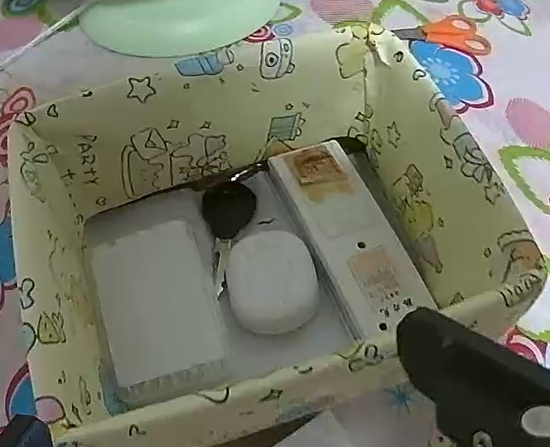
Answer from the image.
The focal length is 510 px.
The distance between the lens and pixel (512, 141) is 13.6in.
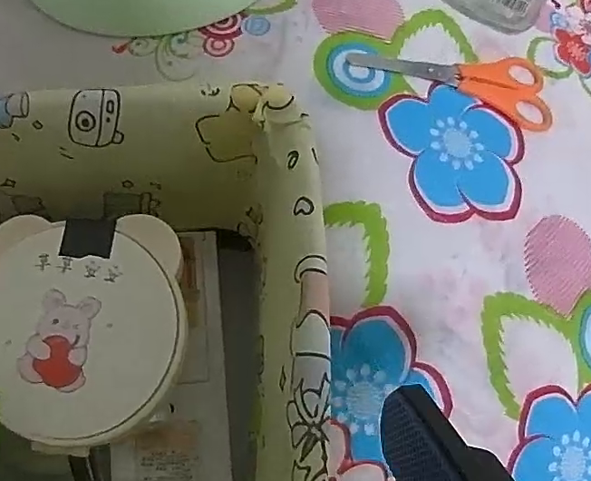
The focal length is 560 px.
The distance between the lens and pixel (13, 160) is 6.7in.
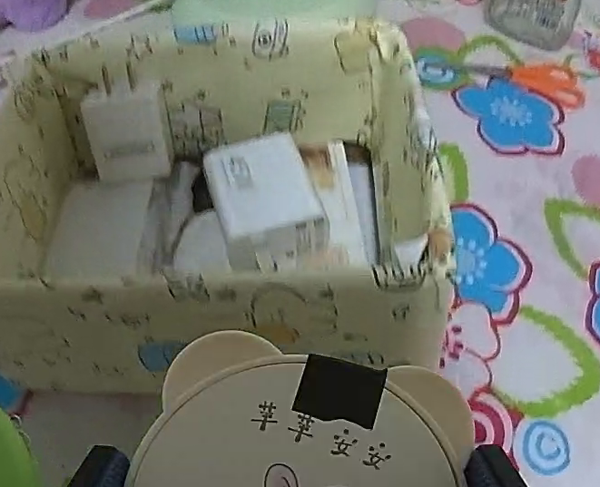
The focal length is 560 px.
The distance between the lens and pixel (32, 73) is 10.1in.
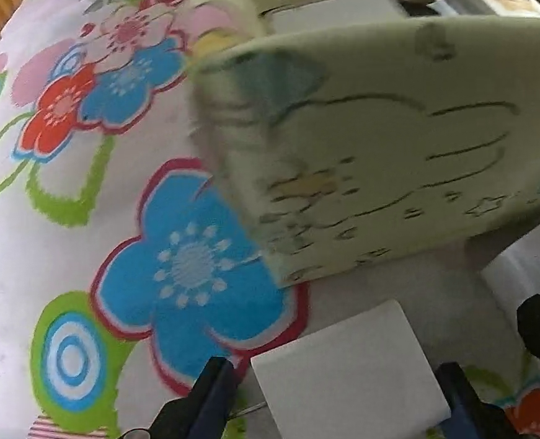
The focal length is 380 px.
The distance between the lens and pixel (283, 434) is 3.5in.
